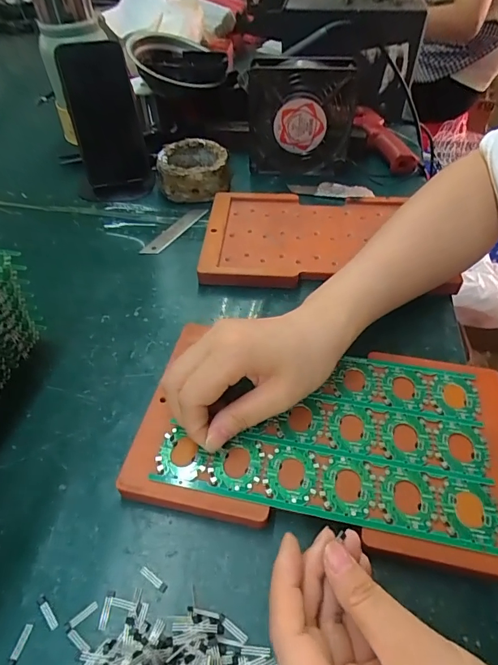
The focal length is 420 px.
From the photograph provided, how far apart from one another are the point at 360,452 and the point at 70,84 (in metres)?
0.466

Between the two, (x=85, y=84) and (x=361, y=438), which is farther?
(x=85, y=84)

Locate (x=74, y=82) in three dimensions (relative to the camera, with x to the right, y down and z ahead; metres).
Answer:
(-0.185, -0.265, 0.442)

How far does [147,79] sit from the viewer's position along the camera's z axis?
51.1 centimetres

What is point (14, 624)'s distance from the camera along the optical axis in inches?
8.49

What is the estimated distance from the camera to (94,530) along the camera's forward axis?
0.811 feet

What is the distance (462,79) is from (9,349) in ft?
4.651

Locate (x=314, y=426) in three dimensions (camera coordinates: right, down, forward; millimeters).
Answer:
(44, 63, 276)

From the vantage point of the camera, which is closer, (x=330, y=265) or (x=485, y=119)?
(x=330, y=265)

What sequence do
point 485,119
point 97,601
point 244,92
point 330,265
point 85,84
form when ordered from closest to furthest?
point 97,601, point 330,265, point 85,84, point 244,92, point 485,119

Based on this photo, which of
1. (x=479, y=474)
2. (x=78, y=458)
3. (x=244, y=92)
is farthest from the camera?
(x=244, y=92)

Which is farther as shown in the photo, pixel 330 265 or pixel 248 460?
pixel 330 265

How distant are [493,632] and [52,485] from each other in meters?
0.263

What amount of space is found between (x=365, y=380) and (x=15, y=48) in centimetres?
102.1

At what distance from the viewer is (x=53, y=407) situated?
0.993ft

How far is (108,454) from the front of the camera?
281 millimetres

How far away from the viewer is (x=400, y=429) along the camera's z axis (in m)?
0.274

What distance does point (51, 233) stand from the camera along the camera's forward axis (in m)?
0.439

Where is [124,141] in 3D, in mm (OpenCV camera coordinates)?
(-143, -218, 475)

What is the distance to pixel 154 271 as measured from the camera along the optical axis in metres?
0.403

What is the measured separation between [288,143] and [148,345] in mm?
312

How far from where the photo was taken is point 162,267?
0.409 m

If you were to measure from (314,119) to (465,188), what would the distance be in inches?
8.74
